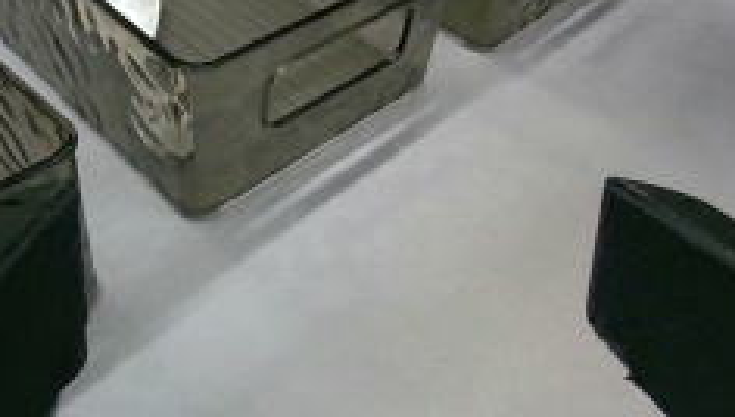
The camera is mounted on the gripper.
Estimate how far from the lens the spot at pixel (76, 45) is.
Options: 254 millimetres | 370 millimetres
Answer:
254 millimetres
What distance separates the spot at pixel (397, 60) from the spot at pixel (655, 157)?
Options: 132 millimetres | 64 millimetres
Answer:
132 millimetres
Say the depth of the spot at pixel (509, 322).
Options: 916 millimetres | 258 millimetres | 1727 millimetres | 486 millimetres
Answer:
258 millimetres
